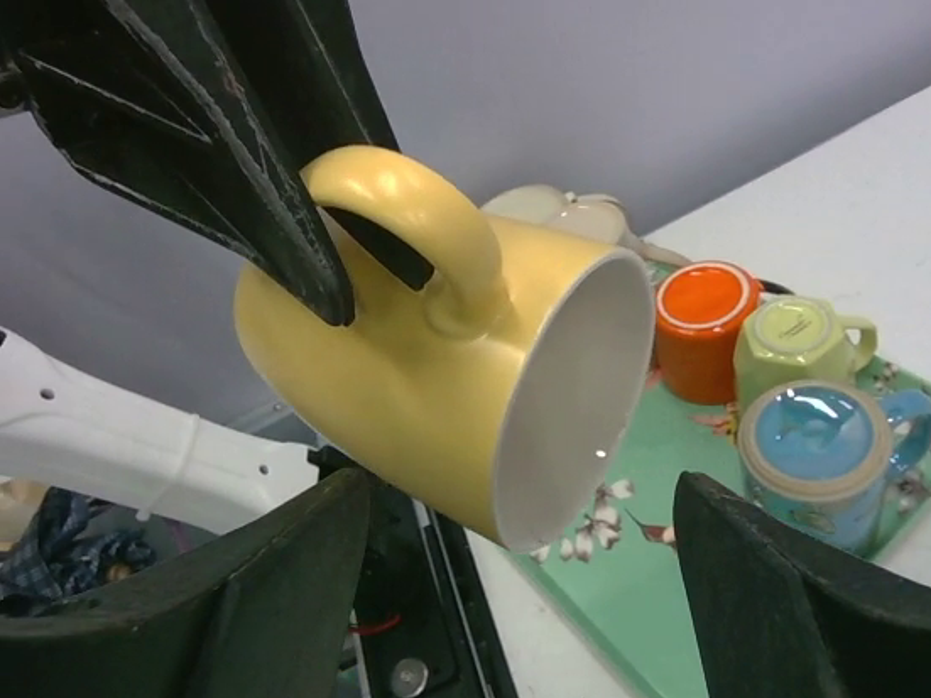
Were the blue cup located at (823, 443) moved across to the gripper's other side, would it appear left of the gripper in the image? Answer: yes
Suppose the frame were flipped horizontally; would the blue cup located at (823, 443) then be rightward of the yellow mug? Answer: no
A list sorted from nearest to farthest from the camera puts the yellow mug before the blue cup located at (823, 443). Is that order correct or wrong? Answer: correct
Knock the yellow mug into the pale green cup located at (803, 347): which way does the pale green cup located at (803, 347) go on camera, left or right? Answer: right
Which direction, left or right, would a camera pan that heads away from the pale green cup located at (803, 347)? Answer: left
